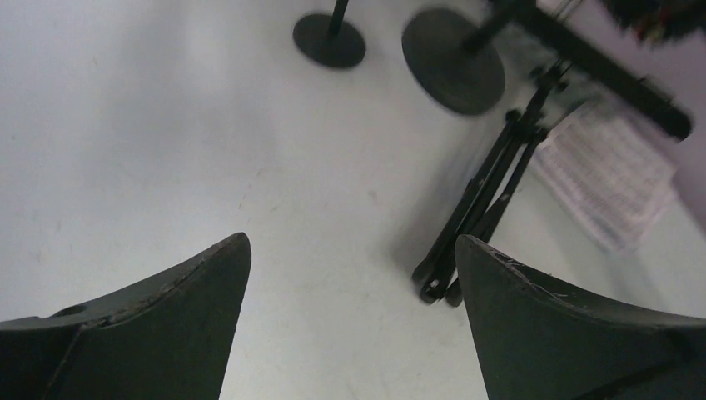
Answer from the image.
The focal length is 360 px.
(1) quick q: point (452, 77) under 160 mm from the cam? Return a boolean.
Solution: False
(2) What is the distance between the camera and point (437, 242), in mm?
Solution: 395 mm
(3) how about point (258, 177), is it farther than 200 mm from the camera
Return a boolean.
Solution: True
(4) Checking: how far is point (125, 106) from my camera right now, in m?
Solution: 0.394 m
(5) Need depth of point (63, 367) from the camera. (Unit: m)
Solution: 0.055 m
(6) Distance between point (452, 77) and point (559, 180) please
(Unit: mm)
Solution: 351 mm
